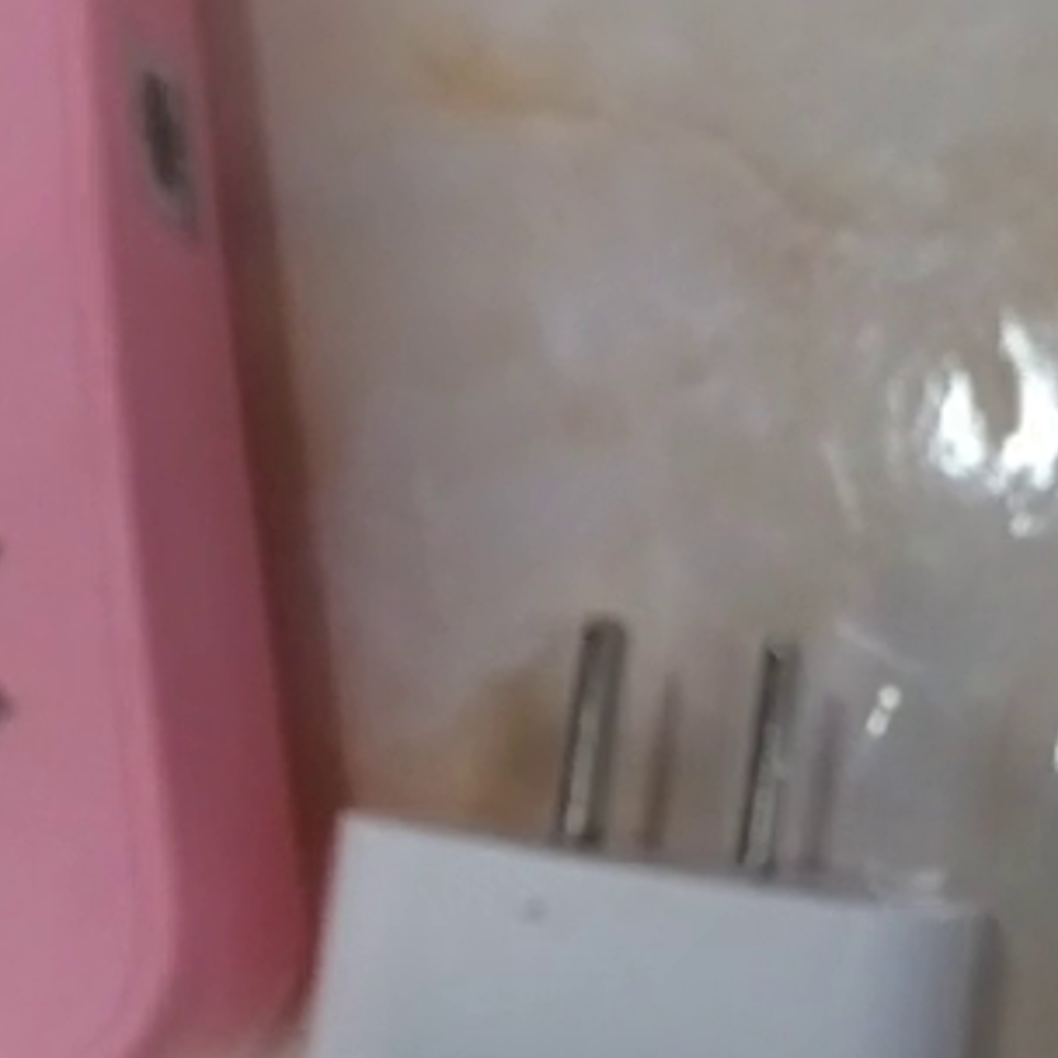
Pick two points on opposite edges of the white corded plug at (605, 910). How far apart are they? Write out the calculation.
Actual span ≈ 4.1 cm
Edges: (332, 910), (976, 910)
Span in pixels = 976 - 332 = 644 px
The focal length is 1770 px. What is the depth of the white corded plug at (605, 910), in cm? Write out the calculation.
Distance from the camera = focal length · actual span / span in pixels = 1770 · 4.1 / 644 = 11.3 cm
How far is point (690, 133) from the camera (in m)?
0.144
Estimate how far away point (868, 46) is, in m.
0.141
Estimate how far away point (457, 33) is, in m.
0.153
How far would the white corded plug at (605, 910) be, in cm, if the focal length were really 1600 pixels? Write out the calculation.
Distance from the camera = focal length · actual span / span in pixels = 1600 · 4.1 / 644 = 10.2 cm
